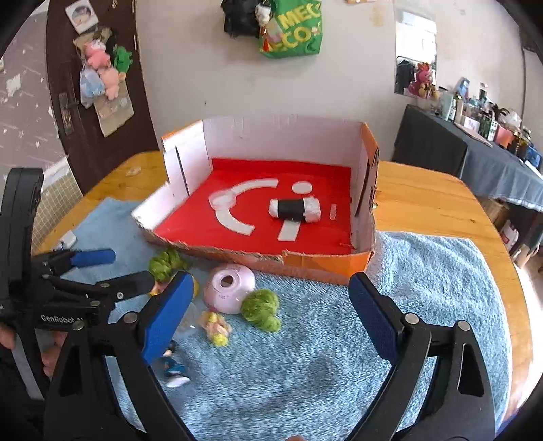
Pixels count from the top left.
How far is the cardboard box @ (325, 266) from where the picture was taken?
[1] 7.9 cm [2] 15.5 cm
2
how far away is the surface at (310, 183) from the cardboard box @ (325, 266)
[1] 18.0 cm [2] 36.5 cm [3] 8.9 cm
1
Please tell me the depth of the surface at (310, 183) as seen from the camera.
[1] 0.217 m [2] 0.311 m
2
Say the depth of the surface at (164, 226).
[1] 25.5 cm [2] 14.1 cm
1
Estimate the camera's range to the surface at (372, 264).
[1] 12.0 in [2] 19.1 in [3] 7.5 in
3
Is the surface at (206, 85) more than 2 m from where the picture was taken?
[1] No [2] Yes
1
